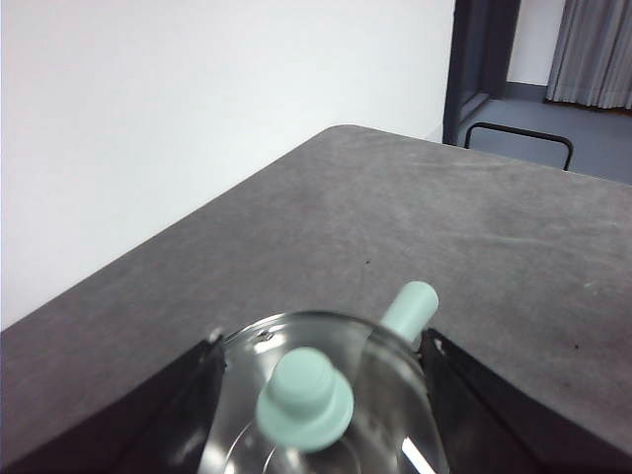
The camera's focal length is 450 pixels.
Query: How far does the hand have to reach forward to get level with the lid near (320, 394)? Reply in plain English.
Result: Measured along the approach axis, the fingertips are short of the lid near (320, 394) by 7.5 centimetres.
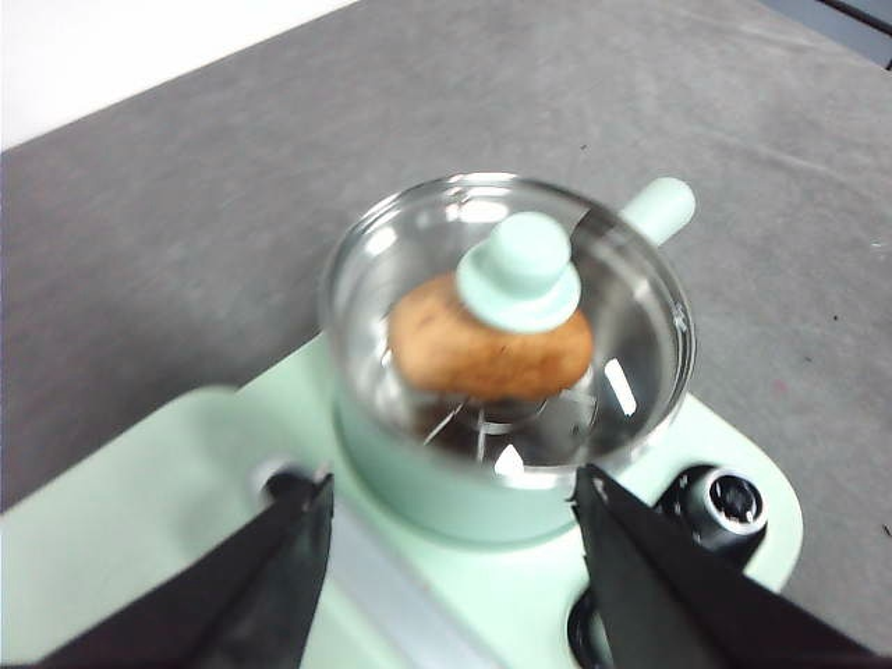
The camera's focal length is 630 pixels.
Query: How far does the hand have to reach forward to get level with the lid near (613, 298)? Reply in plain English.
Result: Measured along the approach axis, the fingertips are short of the lid near (613, 298) by 18.8 centimetres.
